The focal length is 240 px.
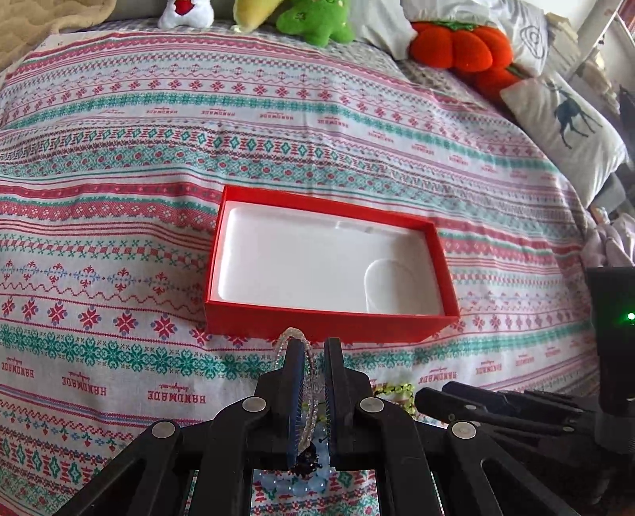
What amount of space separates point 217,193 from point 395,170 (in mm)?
242

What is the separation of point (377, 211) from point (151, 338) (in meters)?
0.219

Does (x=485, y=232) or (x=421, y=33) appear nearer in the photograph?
(x=485, y=232)

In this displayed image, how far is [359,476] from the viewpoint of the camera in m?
0.193

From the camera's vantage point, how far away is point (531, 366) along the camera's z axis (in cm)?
30.7

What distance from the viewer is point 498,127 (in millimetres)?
442

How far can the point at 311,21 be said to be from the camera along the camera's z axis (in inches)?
15.95

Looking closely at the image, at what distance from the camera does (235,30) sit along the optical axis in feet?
1.256

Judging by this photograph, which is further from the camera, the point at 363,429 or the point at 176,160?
the point at 176,160

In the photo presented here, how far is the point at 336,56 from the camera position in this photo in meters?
0.425

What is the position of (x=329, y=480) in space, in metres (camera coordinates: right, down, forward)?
(0.009, 0.172, 0.185)

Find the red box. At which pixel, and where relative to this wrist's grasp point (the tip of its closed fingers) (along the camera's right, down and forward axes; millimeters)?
(326, 324), offset (6, 7, 76)

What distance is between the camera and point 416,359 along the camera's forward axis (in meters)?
0.257

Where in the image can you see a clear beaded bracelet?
[313, 397]

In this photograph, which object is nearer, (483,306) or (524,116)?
(483,306)

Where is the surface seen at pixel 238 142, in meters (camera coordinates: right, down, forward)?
(-0.090, -0.141, 0.301)

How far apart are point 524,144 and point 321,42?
17.73 inches

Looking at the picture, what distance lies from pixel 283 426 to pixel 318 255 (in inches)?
6.88

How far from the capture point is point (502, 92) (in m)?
0.584
